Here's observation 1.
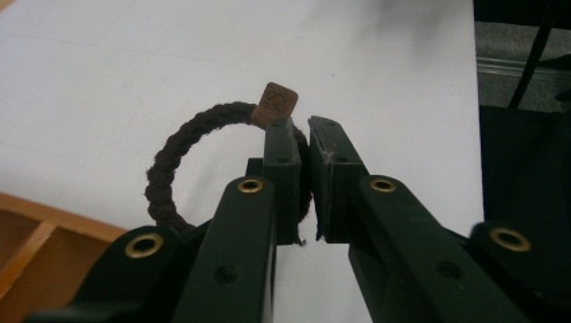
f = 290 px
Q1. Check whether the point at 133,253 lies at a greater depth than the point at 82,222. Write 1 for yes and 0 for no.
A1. 0

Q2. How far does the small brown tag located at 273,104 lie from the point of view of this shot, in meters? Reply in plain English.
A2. About 0.109m from the camera.

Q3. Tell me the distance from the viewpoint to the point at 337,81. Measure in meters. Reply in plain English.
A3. That's 0.229m.

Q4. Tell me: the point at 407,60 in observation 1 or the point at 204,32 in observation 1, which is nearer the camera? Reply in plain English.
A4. Looks like the point at 407,60 in observation 1.

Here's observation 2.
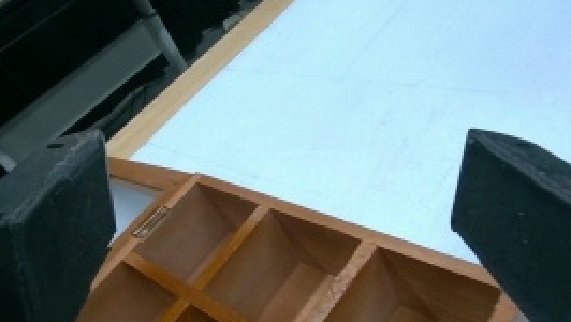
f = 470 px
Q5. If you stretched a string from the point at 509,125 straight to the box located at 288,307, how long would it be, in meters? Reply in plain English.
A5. approx 0.179m

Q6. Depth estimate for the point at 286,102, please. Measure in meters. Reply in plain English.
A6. I'd estimate 0.411m.

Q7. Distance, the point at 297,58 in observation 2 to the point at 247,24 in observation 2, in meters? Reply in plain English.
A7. Looks like 0.168m.

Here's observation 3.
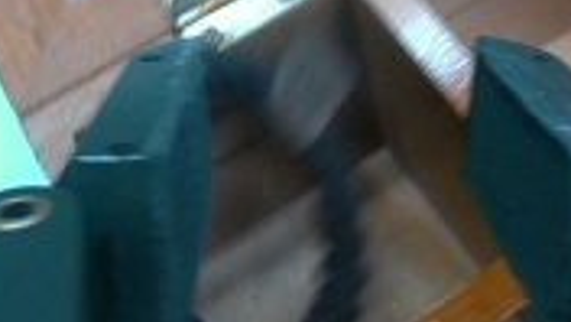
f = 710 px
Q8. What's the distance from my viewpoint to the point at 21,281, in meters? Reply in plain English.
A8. The camera is 0.065m from the point at 21,281.

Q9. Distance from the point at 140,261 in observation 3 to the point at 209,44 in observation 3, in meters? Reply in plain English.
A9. Estimated: 0.062m.

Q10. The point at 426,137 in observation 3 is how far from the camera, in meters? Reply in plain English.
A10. Maybe 0.142m.

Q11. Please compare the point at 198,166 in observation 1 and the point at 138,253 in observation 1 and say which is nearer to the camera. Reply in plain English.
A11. Looks like the point at 138,253 in observation 1.

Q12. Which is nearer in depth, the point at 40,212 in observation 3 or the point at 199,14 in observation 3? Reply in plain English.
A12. Going with the point at 40,212 in observation 3.

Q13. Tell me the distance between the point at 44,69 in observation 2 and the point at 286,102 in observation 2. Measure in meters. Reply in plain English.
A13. Just about 1.437m.

